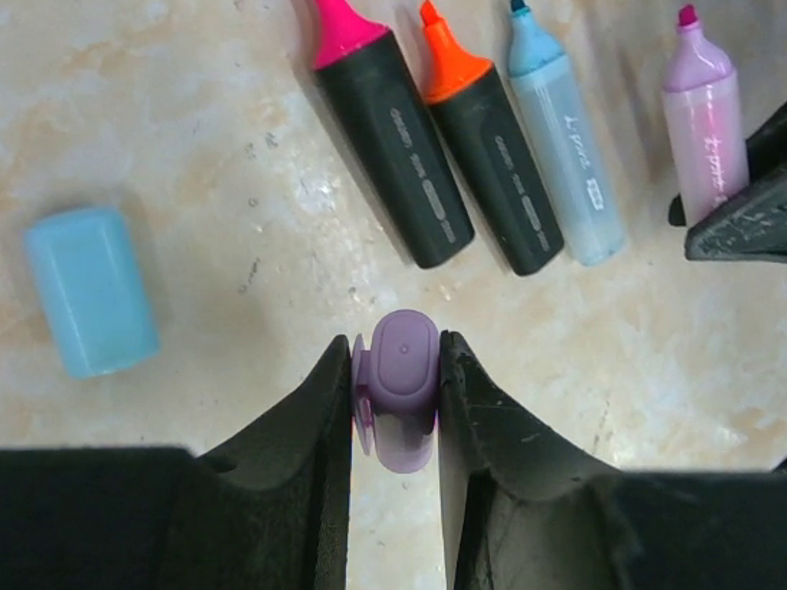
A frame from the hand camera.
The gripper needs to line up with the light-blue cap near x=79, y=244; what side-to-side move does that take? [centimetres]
7.7 to the left
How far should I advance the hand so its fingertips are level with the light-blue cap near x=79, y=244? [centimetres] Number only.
1.8
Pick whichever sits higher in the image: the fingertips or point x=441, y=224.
point x=441, y=224
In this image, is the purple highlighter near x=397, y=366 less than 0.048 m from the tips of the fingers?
yes
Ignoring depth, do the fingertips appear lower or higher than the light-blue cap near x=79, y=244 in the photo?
lower
